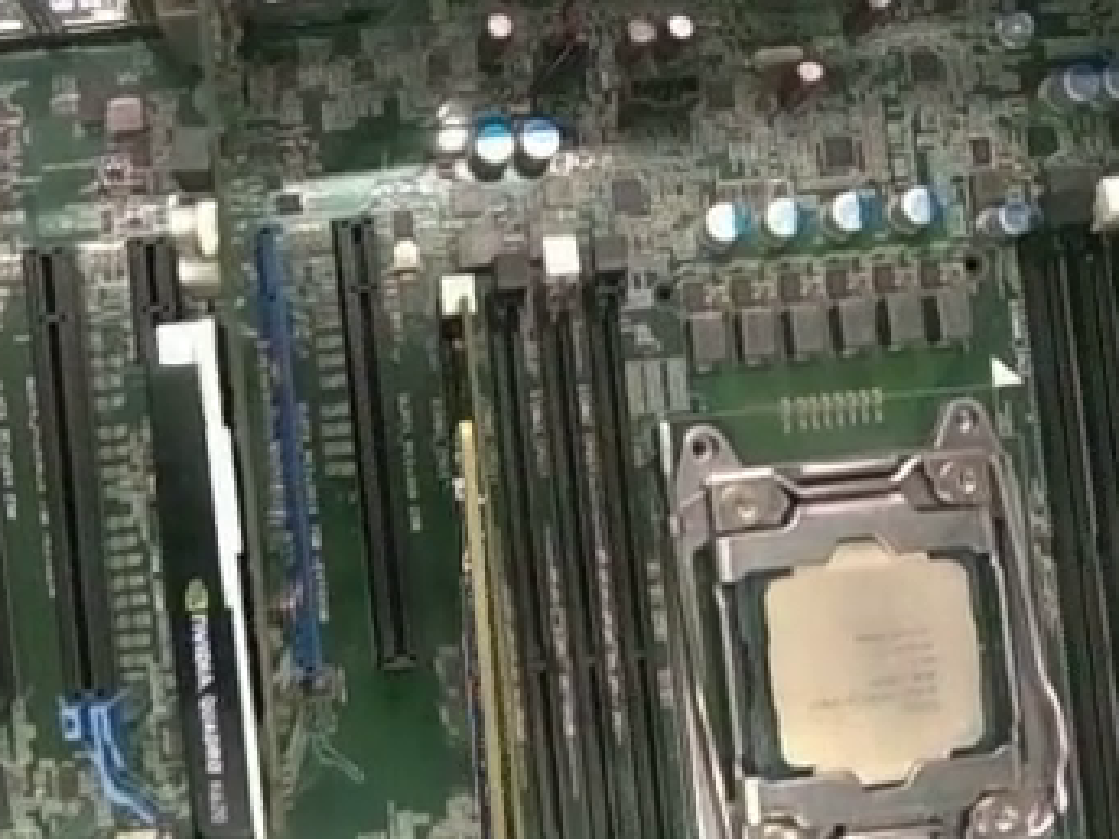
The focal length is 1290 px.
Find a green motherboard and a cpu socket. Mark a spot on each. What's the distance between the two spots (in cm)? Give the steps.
Green motherboard: pixel (362, 229), depth ≈ 25.7 cm
Cpu socket: pixel (876, 723), depth ≈ 26.0 cm
Difference in the image plane ≈ 14.4 cm
Depth difference = 26.0 − 25.7 = 0.3 cm
Total distance = √(difference in the image plane² + depth difference²) = √(14.4² + 0.3²) = 14.4 cm
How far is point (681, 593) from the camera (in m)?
0.26
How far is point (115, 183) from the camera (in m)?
0.26
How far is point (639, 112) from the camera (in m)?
0.27
